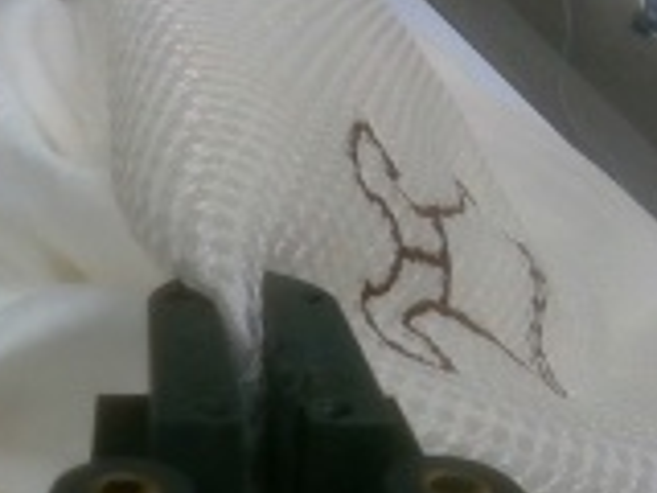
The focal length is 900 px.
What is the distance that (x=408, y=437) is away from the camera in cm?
7.9

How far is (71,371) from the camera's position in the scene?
6.27 inches

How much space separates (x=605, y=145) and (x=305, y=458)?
1829 mm

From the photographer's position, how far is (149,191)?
0.392 ft

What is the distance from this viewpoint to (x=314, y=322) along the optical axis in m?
0.097

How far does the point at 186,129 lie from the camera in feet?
0.415

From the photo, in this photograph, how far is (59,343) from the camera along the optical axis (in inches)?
6.24

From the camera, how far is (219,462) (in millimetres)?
77

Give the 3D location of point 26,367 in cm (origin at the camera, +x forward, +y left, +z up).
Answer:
(15.9, 5.6, -2.3)

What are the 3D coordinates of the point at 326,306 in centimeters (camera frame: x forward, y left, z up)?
(10.2, 0.1, -0.7)

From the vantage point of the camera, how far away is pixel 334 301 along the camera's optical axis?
103 mm

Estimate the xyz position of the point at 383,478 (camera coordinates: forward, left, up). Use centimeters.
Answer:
(7.2, -0.4, -1.8)

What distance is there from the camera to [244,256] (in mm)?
111
